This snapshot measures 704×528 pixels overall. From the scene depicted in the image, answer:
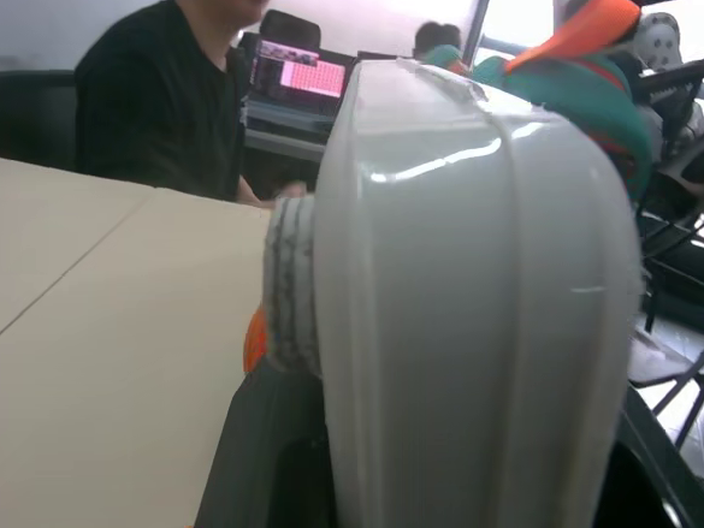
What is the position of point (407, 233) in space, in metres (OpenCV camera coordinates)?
(0.007, -0.004, 0.060)

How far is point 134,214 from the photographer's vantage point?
20.89 inches

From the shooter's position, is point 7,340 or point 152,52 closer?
point 7,340

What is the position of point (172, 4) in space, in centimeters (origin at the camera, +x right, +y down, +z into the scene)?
(-31.8, -46.2, 83.1)

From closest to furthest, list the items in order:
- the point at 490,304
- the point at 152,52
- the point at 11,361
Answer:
the point at 490,304
the point at 11,361
the point at 152,52

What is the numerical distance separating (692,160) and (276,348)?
1.224 feet

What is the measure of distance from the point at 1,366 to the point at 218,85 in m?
0.730

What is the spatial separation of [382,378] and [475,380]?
0.50 inches

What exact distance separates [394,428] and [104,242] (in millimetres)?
461

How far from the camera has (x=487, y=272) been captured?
6.0 centimetres

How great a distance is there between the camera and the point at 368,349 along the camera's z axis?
62 mm

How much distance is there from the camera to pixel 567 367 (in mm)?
63

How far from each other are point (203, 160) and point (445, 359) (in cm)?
92.6

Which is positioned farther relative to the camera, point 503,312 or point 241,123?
point 241,123

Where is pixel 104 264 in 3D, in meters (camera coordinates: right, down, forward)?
(-0.219, 0.000, 0.420)

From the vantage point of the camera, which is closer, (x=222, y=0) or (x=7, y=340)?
(x=7, y=340)

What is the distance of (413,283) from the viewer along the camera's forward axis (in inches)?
2.37

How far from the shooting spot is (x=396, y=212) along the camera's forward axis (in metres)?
0.061

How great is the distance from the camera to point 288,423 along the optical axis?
6.6cm

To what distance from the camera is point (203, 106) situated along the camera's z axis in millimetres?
884

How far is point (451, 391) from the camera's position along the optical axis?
64 mm

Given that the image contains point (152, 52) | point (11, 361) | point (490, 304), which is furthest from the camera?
point (152, 52)

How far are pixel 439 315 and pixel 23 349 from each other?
344mm
